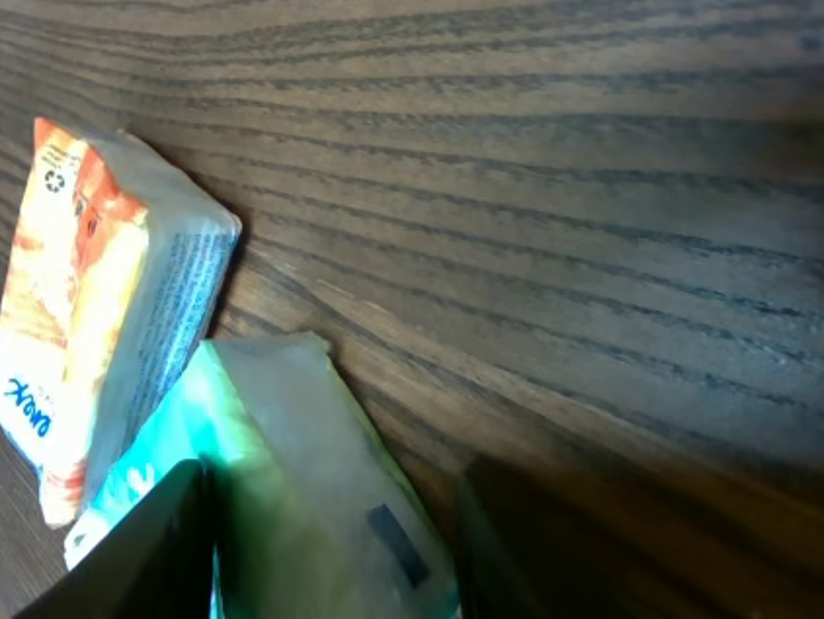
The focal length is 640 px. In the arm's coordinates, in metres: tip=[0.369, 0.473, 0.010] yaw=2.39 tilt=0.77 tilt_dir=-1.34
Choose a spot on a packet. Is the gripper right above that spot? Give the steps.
Packet: pixel (125, 237)
Where the gripper would land: (350, 497)
Error right in the image ≈ -0.045 m
Error up in the image ≈ 0.039 m
Image right, in the arm's axes = (cos(yaw), sin(yaw)) = (cos(2.39), sin(2.39)) = (-0.731, 0.683)
Image up, in the arm's axes = (-sin(yaw), cos(yaw)) = (-0.683, -0.731)
Move = error right × image right + error up × image up = -0.045 × (-0.731, 0.683) + 0.039 × (-0.683, -0.731) = (0.006, -0.059) m
New position = tip + move = (0.369, 0.473) + (0.006, -0.059) = (0.375, 0.414) m
Distance to move = √(0.006² + (-0.059)²) = 0.059 m
Lined up (within 0.02 m)? 0.059 ≥ 0.02, so no
